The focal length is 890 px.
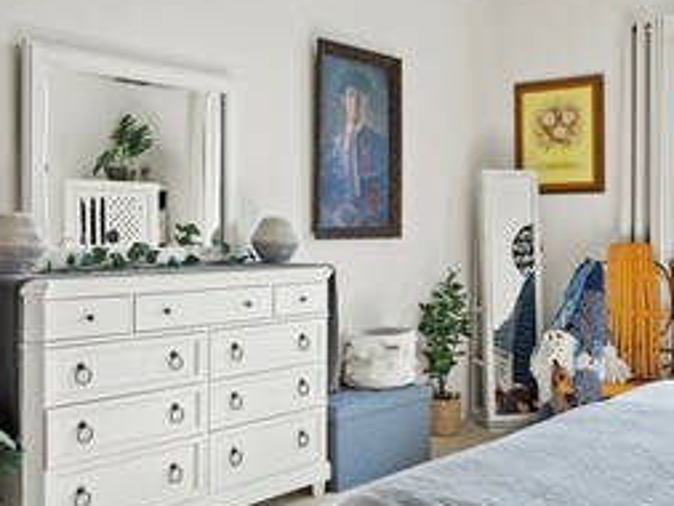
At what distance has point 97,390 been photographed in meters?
3.02

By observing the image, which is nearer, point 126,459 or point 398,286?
point 126,459

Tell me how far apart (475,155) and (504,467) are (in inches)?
151

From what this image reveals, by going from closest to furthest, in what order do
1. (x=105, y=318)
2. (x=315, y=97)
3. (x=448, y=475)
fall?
1. (x=448, y=475)
2. (x=105, y=318)
3. (x=315, y=97)

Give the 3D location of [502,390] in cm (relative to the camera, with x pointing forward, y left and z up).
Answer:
(511, -97, -79)

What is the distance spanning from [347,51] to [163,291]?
1899 mm

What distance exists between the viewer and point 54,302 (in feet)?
9.48

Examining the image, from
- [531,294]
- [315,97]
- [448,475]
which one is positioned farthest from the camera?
[531,294]

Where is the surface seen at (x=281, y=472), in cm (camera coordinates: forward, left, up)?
(370, 22, -90)

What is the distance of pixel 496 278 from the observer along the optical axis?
16.9ft

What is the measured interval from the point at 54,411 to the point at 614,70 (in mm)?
3704

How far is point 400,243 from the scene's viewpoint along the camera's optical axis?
499 centimetres

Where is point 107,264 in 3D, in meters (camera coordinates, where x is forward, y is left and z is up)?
(3.38, 0.85, -0.04)

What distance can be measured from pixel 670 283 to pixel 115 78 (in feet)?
10.2

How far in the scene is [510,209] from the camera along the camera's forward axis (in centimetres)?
526

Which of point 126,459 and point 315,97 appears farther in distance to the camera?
point 315,97

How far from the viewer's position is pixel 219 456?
11.3 feet

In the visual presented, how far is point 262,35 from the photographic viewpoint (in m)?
4.17

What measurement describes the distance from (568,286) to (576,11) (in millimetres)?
1666

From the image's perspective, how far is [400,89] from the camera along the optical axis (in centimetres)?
491

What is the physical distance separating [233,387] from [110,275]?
0.71 m

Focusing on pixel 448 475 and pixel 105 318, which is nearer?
pixel 448 475

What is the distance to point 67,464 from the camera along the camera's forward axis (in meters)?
2.95
